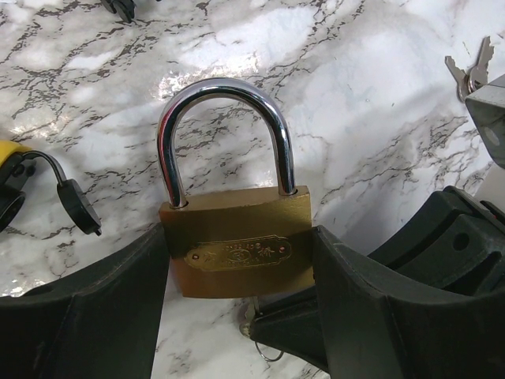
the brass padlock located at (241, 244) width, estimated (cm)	5.4
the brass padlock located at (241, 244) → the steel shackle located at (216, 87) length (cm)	6.7
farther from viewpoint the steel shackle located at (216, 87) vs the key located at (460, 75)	key
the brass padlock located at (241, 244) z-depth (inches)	5.4
